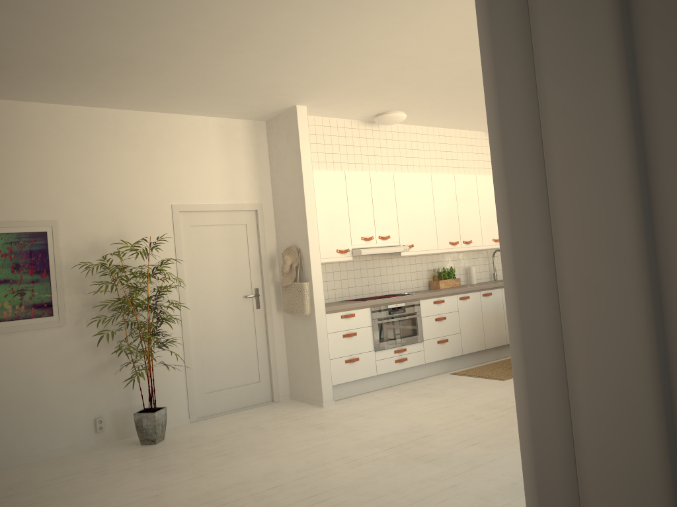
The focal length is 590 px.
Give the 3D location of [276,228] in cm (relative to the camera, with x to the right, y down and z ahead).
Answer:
(-65, -22, 608)

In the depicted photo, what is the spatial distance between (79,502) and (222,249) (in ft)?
8.80

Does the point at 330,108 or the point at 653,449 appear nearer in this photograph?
the point at 653,449

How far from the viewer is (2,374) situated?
456 cm

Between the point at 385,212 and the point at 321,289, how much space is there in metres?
1.39

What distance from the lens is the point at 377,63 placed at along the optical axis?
15.3 feet

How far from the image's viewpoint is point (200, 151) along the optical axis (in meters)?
5.68

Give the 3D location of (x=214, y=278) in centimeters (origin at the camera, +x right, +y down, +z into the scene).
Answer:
(-120, 29, 569)

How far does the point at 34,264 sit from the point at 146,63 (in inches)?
74.6

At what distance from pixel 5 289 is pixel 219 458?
2.16m

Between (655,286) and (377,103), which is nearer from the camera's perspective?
(655,286)

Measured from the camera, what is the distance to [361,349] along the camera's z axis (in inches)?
233

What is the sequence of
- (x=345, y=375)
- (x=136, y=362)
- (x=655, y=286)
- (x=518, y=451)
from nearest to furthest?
(x=655, y=286), (x=518, y=451), (x=136, y=362), (x=345, y=375)

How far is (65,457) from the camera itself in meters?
4.67

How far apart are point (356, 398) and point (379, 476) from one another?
2186mm

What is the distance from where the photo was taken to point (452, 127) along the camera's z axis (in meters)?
7.24

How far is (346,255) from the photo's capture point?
20.3 feet

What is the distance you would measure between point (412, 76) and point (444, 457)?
3.13 meters

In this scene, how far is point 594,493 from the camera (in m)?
0.51

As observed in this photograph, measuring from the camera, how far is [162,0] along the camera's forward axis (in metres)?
3.32

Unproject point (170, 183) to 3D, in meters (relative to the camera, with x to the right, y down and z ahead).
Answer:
(-1.57, -0.62, 5.48)

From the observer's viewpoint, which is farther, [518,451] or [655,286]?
[518,451]

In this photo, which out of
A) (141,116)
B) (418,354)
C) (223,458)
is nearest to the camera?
(223,458)
